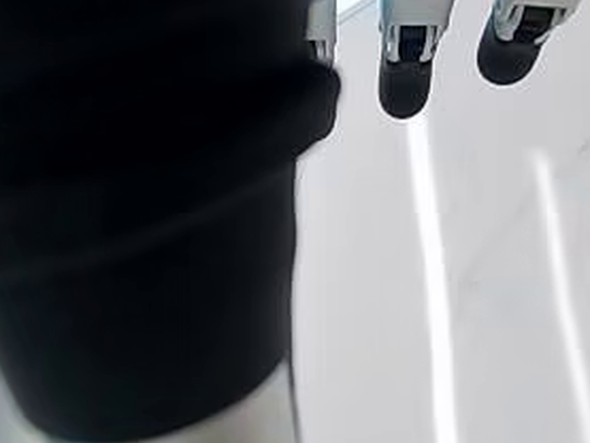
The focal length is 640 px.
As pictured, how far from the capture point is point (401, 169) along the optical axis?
0.757 metres

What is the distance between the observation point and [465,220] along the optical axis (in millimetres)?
687

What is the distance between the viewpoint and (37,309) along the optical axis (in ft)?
0.179

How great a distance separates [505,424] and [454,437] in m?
0.056

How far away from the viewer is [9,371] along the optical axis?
0.062m

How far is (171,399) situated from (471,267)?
641mm

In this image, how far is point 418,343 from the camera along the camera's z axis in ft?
2.288

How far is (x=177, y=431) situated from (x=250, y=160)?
28 millimetres

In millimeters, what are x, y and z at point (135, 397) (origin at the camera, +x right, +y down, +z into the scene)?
(-15, 16, 60)

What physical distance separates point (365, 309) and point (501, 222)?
0.189 m

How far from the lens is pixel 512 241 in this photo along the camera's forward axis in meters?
0.647

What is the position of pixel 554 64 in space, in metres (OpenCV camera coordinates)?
(0.254, -0.154, 0.644)

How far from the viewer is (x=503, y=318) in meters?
0.640

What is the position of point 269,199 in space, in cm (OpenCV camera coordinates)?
(-0.2, -0.2, 6.0)

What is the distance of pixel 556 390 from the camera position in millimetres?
591

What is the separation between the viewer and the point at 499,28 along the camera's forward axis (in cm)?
15.9

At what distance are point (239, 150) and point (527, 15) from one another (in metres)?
0.114
